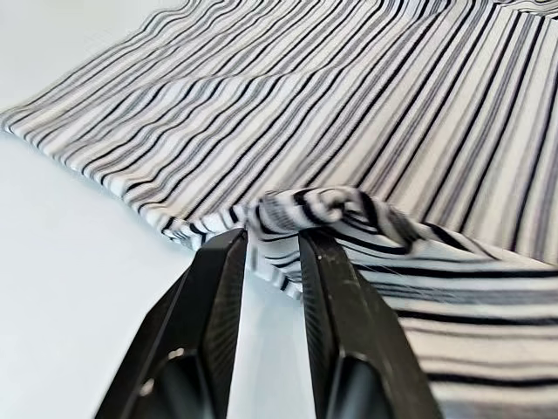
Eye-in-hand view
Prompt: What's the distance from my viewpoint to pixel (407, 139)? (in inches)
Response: Along the camera's viewing axis, pixel (407, 139) is 6.5 inches out.

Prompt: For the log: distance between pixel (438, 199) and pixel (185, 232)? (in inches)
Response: The Euclidean distance from pixel (438, 199) to pixel (185, 232) measures 5.3 inches.

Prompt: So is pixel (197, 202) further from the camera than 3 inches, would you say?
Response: yes

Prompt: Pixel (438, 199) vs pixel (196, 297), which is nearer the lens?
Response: Of the two, pixel (438, 199) and pixel (196, 297), the one nearest the camera is pixel (196, 297).

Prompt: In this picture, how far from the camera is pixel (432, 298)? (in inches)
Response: Pixel (432, 298) has a depth from the camera of 3.8 inches.

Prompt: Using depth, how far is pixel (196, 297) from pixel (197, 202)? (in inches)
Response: Taking depth into account, pixel (196, 297) and pixel (197, 202) are 3.9 inches apart.

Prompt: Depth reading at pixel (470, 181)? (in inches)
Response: The camera sees pixel (470, 181) at a depth of 5.7 inches.

